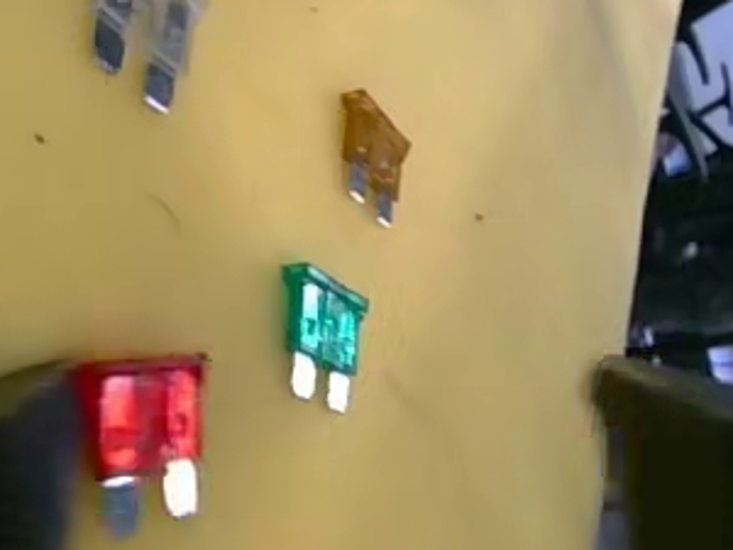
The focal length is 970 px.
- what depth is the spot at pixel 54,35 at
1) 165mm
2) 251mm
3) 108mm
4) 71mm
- 3)
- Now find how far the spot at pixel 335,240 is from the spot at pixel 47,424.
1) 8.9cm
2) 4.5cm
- 1)
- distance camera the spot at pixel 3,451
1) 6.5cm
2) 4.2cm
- 1)
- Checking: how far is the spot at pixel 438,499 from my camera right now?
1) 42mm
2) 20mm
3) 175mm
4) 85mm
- 3)
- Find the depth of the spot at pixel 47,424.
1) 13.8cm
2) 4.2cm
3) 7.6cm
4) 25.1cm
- 3)
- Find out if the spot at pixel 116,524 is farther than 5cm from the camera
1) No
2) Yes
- 2)
